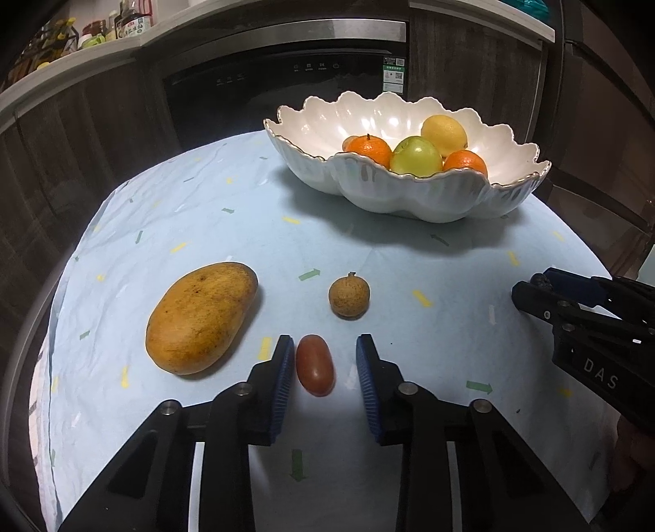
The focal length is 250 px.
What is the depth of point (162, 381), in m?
0.113
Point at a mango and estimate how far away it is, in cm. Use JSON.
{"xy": [201, 317], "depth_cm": 10.8}
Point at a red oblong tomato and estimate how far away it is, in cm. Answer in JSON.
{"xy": [315, 365], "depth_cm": 10.9}
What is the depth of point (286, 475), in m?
0.084
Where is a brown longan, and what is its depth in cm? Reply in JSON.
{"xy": [349, 296], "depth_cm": 12.9}
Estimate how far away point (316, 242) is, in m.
0.181
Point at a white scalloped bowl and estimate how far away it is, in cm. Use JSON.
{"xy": [409, 192], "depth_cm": 13.6}
